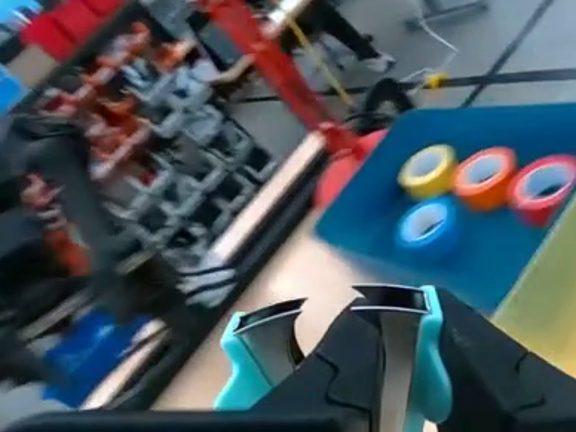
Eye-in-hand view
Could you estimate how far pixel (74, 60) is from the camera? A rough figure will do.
About 206 centimeters.
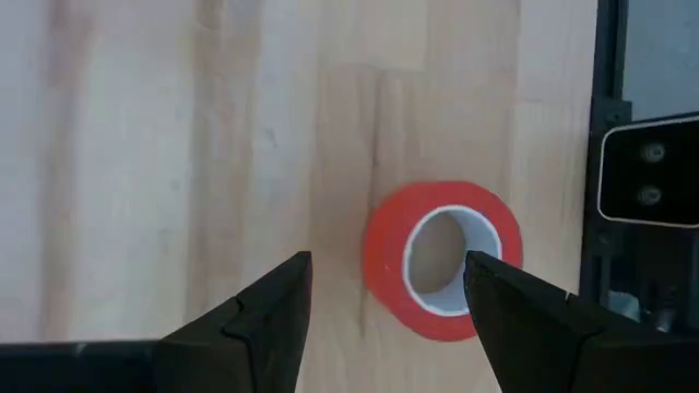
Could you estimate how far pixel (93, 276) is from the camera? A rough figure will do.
About 13 centimeters.
